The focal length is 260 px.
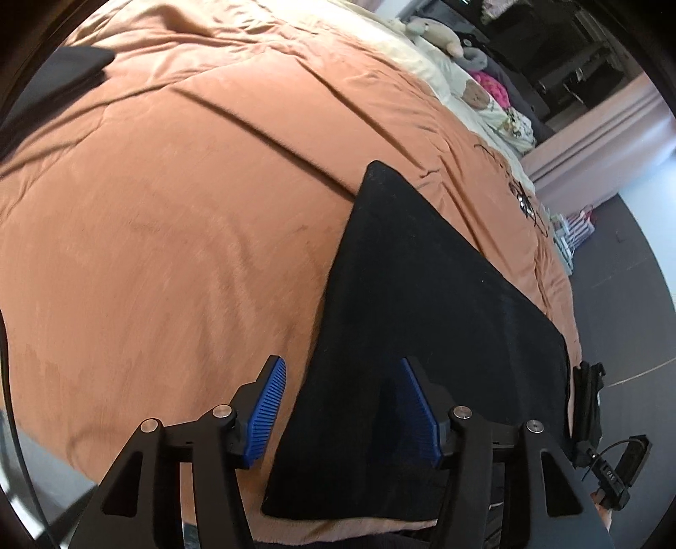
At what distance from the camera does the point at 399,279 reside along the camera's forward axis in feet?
0.628

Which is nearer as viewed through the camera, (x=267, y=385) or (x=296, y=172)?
(x=267, y=385)

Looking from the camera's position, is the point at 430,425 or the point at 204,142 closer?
the point at 430,425

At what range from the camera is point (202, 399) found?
0.116 meters

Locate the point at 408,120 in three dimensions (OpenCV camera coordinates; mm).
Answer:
(133, -328, 409)

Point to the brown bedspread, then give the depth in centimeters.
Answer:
(190, 211), 15.0 centimeters

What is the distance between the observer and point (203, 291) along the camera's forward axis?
139 millimetres

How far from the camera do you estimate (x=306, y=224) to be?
197mm

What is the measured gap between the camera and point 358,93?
367 mm

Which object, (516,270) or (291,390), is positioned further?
(516,270)

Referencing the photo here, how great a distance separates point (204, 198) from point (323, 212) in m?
0.097

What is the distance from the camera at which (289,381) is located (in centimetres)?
14.5

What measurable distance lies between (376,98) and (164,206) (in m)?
0.436

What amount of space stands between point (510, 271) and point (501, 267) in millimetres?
47

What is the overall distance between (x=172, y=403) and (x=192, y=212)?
0.121m

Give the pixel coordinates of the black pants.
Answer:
[423, 321]

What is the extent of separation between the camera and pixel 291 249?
181 mm

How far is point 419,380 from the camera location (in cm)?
9.6

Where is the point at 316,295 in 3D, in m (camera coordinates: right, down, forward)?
(-0.016, 0.003, 0.178)
